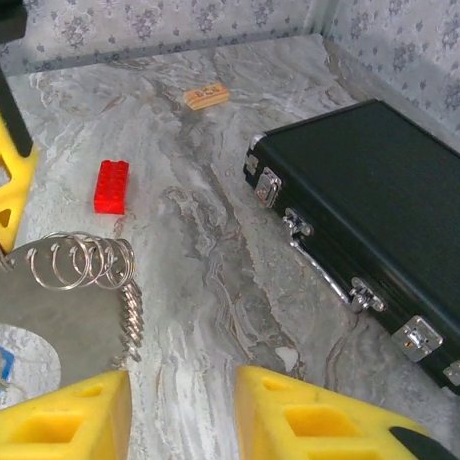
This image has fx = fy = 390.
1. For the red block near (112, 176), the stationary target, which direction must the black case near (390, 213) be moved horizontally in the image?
left
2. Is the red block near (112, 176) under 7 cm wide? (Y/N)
Y
